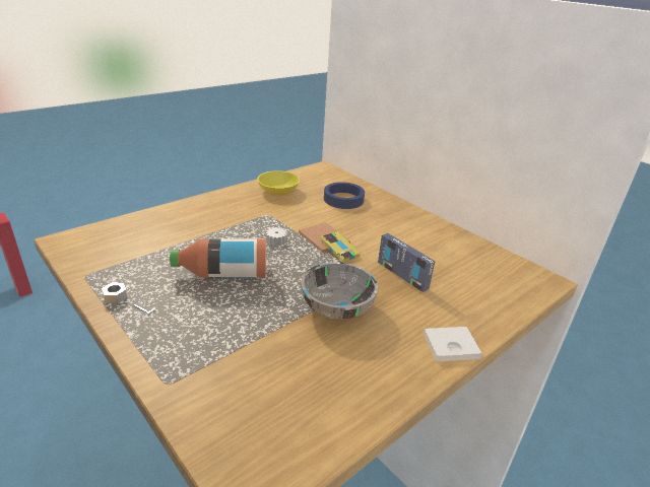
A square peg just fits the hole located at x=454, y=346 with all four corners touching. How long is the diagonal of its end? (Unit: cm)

2.2 cm

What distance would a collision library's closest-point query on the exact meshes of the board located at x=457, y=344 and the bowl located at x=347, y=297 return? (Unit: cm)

8.7 cm

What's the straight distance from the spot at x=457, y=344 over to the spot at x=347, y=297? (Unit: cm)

19.2 cm

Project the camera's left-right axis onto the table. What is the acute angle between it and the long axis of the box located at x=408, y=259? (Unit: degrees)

51°

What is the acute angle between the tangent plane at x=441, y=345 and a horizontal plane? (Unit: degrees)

1°

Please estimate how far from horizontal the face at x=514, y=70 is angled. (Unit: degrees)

90°

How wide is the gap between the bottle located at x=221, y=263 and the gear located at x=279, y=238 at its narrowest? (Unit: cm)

6.3 cm

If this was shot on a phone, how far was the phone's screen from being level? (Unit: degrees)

59°

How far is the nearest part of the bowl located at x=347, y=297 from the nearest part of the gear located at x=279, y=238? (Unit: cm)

14.9 cm

